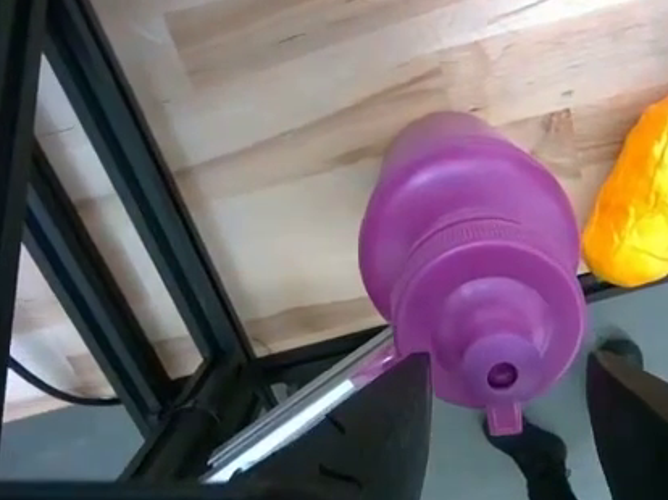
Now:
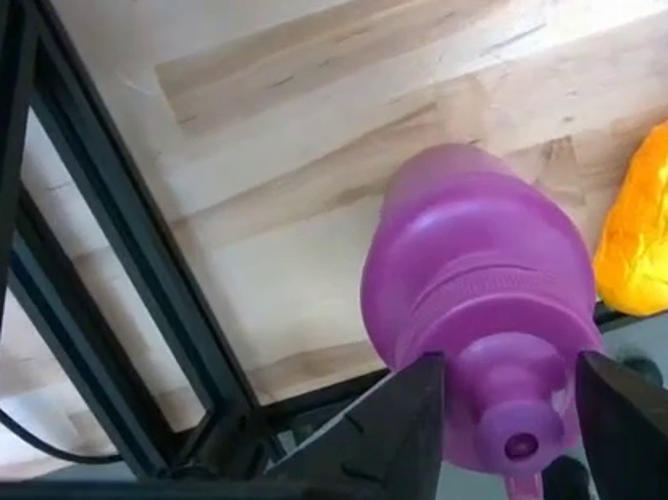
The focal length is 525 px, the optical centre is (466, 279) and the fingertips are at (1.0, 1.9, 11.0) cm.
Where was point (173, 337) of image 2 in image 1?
[175, 287]
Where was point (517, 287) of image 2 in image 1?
[504, 237]
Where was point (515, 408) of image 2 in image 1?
[498, 341]
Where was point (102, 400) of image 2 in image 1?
[104, 347]
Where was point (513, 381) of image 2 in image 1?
[498, 318]
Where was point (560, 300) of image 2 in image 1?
[545, 252]
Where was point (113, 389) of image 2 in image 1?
[115, 336]
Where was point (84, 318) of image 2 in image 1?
[87, 265]
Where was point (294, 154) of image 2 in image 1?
[299, 111]
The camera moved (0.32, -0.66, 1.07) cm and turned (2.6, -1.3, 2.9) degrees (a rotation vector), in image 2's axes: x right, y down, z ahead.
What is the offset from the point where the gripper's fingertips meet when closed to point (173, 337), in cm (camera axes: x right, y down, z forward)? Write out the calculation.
Match in image 1: (175, 287)
Lens distortion: small
Without the rotation = (175, 287) rotated by (-2.6, 1.3, -2.9) degrees = (191, 325)
Disparity in x = 191 − 173 = 18 px
Pixels from centre = 191 − 466 = -275 px
Depth = (focal length × move right − pixels from centre × move ahead) ÷ disparity = (525 × 0.32 − (-275) × 1.07) ÷ 18 = (168 − (-294.25)) ÷ 18 = 462.25 ÷ 18 = 25.7 cm
Right of the camera ≈ -14.5 cm
Down from the camera ≈ 2.9 cm
From the fingertips = (right, down, depth) − fingertips = (-14.5, 2.9, 25.7) − (1.0, 1.9, 11.0) = (-15.5, 1.0, 14.7) cm
If I closed now, would that point be between the fingertips? no
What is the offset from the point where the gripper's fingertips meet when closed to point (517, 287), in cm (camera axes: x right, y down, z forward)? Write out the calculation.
Match in image 1: (504, 237)
Lens distortion: small
Without the rotation = (504, 237) rotated by (-2.6, 1.3, -2.9) degrees = (514, 259)
Disparity in y = 259 − 287 = -28 px
Pixels from centre = 259 − 279 = -20 px
Depth = (focal length × move down − pixels from centre × move ahead) ÷ disparity = (525 × (-0.66) − (-20) × 1.07) ÷ (-28) = (-346.5 − (-21.4)) ÷ (-28) = -325.1 ÷ (-28) = 11.6 cm
Right of the camera = (x − centre x) × depth ÷ focal length = (517 − 466) × 11.6 ÷ 525 = 1.1 cm
Down from the camera = (y − centre y) × depth ÷ focal length = (287 − 279) × 11.6 ÷ 525 = 0.2 cm
From the fingertips = (right, down, depth) − fingertips = (1.1, 0.2, 11.6) − (1.0, 1.9, 11.0) = (0.1, -1.7, 0.6) cm
If I closed now, would that point be between the fingertips? maybe
